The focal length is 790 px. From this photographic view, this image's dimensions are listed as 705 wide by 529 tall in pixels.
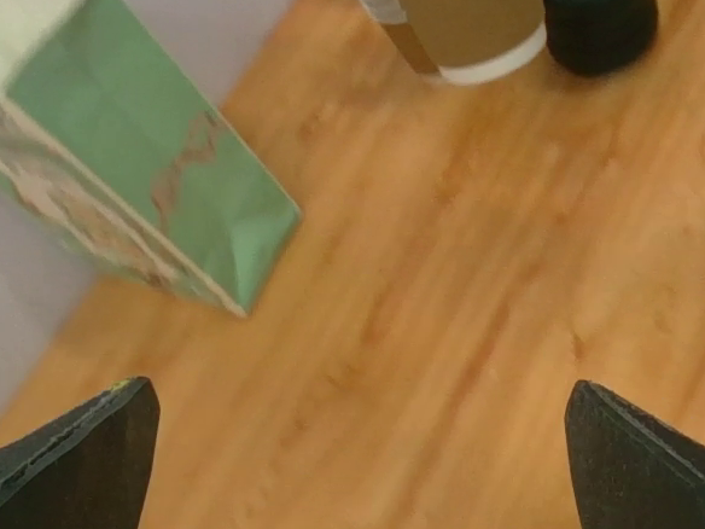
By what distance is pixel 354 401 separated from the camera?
1.896 ft

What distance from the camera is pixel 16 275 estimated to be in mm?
741

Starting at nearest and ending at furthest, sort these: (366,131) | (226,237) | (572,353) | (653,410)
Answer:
(653,410), (572,353), (226,237), (366,131)

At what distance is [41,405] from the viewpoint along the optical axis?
736mm

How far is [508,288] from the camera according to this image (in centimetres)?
57.1

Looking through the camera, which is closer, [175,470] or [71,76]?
[71,76]

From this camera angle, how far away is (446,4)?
386mm

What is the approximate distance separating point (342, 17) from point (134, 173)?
384 millimetres

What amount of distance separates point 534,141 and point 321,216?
0.637 feet

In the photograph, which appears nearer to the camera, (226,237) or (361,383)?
(361,383)

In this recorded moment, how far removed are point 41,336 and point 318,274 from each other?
303mm

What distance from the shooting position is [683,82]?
60.1 centimetres

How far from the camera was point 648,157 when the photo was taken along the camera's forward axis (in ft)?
1.896

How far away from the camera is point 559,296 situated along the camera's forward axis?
1.797 feet

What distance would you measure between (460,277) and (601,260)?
10.5 centimetres

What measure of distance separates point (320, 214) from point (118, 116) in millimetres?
213

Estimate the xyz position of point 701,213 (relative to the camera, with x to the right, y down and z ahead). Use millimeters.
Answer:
(239, -35, 534)

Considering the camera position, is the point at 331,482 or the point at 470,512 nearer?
the point at 470,512

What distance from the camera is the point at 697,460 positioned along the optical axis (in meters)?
0.101

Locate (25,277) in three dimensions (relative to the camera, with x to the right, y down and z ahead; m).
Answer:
(-0.311, 0.013, 0.749)

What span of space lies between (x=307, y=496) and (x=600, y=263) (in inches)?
10.40

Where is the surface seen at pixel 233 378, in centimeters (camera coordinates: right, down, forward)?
(-9.7, 9.4, 64.3)

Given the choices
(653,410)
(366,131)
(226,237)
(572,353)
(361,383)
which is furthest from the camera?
(366,131)
